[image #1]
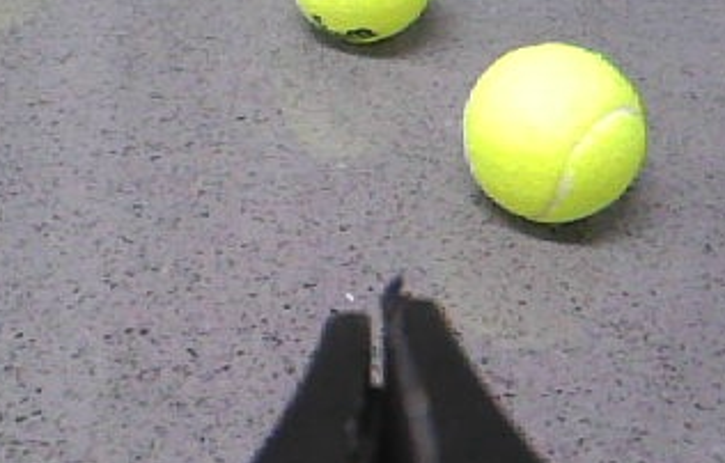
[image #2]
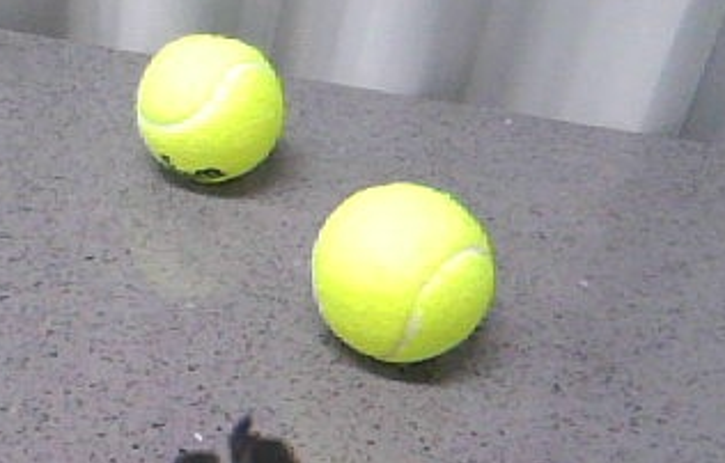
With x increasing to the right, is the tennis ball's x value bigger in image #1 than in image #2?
yes
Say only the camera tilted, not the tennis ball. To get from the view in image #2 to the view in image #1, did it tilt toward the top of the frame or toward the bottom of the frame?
toward the bottom of the frame
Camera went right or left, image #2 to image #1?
left
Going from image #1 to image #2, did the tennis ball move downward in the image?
yes
